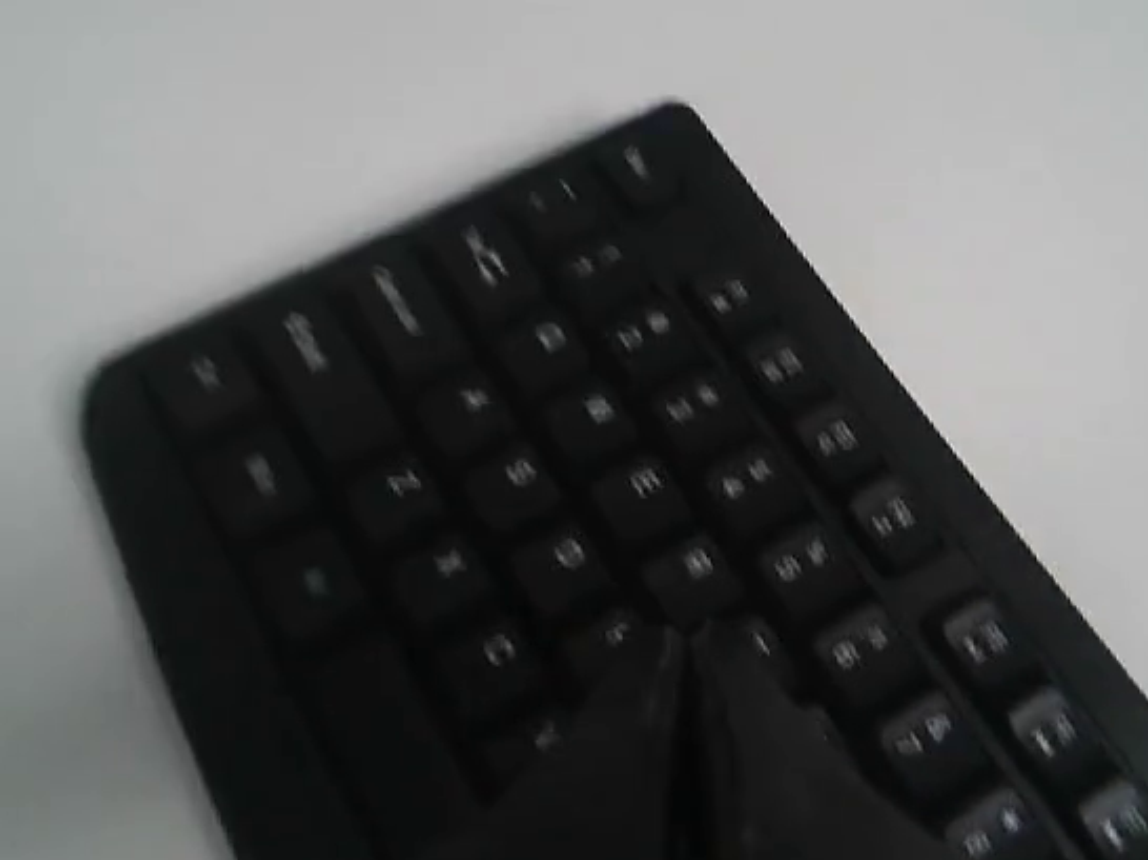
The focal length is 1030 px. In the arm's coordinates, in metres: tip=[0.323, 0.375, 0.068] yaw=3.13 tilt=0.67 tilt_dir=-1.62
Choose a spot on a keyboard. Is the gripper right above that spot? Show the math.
Keyboard: at (577, 408)
Spot straight below the gripper: (655, 772)
Error right in the image ≈ -0.018 m
Error up in the image ≈ 0.065 m
Image right, in the arm's axes = (cos(yaw), sin(yaw)) = (cos(3.13), sin(3.13)) = (-1.000, 0.012)
Image up, in the arm's axes = (-sin(yaw), cos(yaw)) = (-0.012, -1.000)
Move = error right × image right + error up × image up = -0.018 × (-1.000, 0.012) + 0.065 × (-0.012, -1.000) = (0.017, -0.065) m
New position = tip + move = (0.323, 0.375) + (0.017, -0.065) = (0.340, 0.310) m
Distance to move = √(0.017² + (-0.065)²) = 0.067 m
Lined up (within 0.02 m)? 0.067 ≥ 0.02, so no
